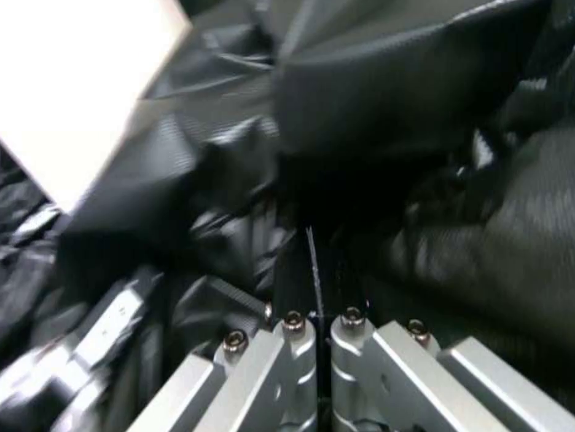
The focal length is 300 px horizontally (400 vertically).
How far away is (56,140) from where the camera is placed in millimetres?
507

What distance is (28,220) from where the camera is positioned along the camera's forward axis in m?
0.59

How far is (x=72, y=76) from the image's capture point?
44.3cm

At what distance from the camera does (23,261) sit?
46.7 cm

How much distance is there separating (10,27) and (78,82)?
0.09 meters

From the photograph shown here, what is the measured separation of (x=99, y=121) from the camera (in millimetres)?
481

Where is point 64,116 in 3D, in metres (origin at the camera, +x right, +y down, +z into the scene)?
(-0.363, -0.122, 0.480)

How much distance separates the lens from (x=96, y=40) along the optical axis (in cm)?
41.1

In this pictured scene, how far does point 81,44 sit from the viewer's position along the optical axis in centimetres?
41.6

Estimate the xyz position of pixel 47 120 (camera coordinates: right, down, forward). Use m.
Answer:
(-0.397, -0.119, 0.487)

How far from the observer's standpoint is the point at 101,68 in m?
0.43

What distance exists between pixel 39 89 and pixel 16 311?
26.0 cm

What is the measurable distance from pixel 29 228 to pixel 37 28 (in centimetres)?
32.8

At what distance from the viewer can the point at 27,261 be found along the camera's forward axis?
0.47m

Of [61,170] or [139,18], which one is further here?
[61,170]

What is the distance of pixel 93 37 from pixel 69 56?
5.1 centimetres

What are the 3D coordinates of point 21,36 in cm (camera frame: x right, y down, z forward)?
(-37.5, -19.0, 41.7)

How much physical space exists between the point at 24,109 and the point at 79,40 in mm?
161

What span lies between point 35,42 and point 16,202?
11.78 inches
